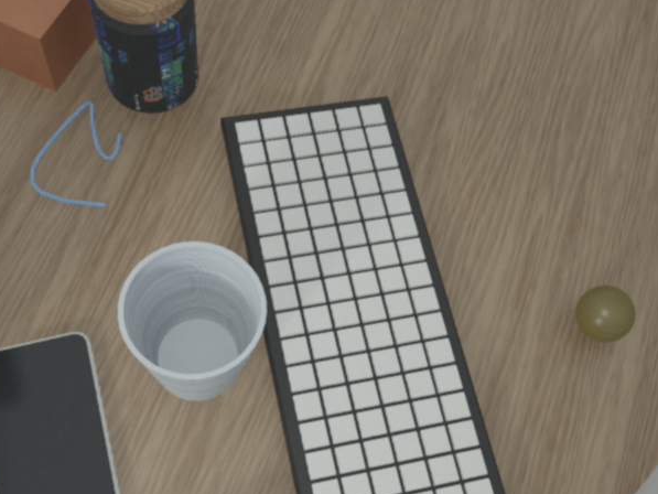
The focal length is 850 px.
What's the z-distance of the phone at (50, 463) from the camera?
52.0 centimeters.
Give me the range from the camera to the jar at (144, 22).
54.8 centimeters.
Does the camera see the surface at (423, 451) from a shorter distance than the surface at (486, 149)?
Yes.
From the camera, how far is the surface at (304, 415)?
54.1 centimeters.
Compare the surface at (525, 25) with the ball at (605, 313): which one is closer to the camera?
The ball at (605, 313).
the depth at the surface at (618, 448)?
57.2 centimeters.
Camera-to-keyboard at (367, 360) range?
56.1 centimeters.
